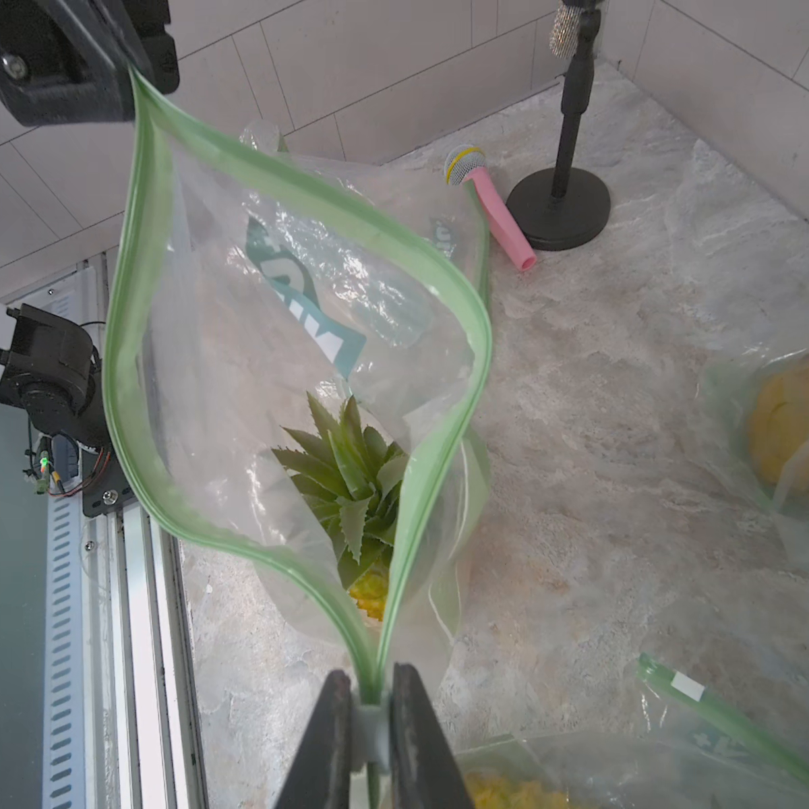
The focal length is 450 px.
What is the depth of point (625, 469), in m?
0.400
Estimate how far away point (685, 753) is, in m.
0.311
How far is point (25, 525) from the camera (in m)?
0.515
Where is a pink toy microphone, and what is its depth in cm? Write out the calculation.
Location: (467, 161)
Edges: (455, 148), (513, 262)
Apparent size = √((513 - 455)² + (262 - 148)²) = 128 px
Actual size ≈ 15.4 cm
Depth = focal length · actual size / apparent size = 450 · 15.4 / 128 = 54.1 cm
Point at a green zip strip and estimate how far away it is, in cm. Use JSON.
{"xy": [656, 675], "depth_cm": 32.9}
